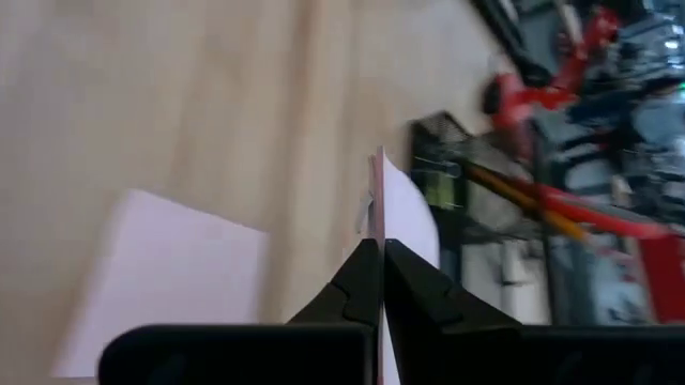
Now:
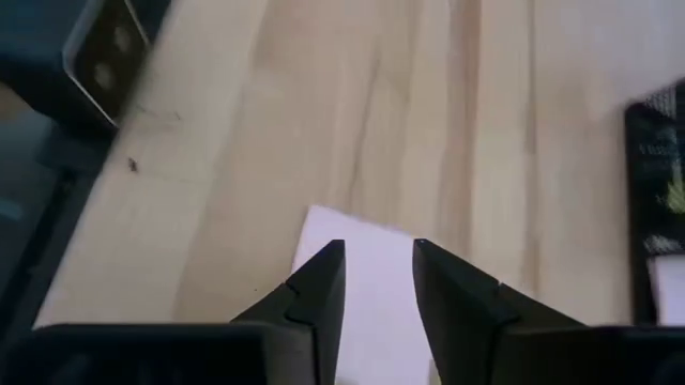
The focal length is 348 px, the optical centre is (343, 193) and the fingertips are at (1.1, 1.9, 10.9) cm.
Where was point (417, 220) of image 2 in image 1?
[241, 208]
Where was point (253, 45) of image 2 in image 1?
out of view
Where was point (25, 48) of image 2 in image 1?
out of view
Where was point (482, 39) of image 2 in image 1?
[315, 40]
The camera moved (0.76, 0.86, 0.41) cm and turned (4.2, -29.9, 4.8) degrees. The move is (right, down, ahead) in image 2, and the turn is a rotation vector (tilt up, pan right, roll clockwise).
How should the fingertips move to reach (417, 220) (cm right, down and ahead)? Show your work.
Match in image 1: (241, 208)
Lens distortion: small
With the camera's turn undone = (241, 208) rotated by (-4.2, 29.9, -4.8) degrees = (430, 235)
Shift in y = 235 - 220 = 15 px
Pixels from centre = 235 - 193 = 42 px
Depth = (focal length × move down - pixels from centre × move ahead) / shift = (348 × 0.86 - 42 × 0.41) / 15 = (299.28 - 17.22) / 15 = 282.06 / 15 = 18.8 cm
Right of the camera = (x - centre x) × depth / focal length = (417 - 343) × 18.8 / 348 = 4.0 cm
Down from the camera = (y - centre y) × depth / focal length = (220 - 193) × 18.8 / 348 = 1.5 cm
Offset = (right, down, depth) - fingertips = (4.0, 1.5, 18.8) - (1.1, 1.9, 10.9) = (2.9, -0.4, 7.9) cm
If I closed now, would that point be between the fingertips? no
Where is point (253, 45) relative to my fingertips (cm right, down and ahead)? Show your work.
Match in image 1: out of view, so can't triangulate
Estimated depth ≈ 18.6 cm
Right of the camera = (x - centre x) × depth / focal length = (253 - 343) × 18.6 / 348 = -4.8 cm
Down from the camera = (y - centre y) × depth / focal length = (45 - 193) × 18.6 / 348 = -7.9 cm
Offset = (right, down, depth) - fingertips = (-4.8, -7.9, 18.6) - (1.1, 1.9, 10.9) = (-5.9, -9.8, 7.7) cm
If I closed now, would that point be between the fingertips? no
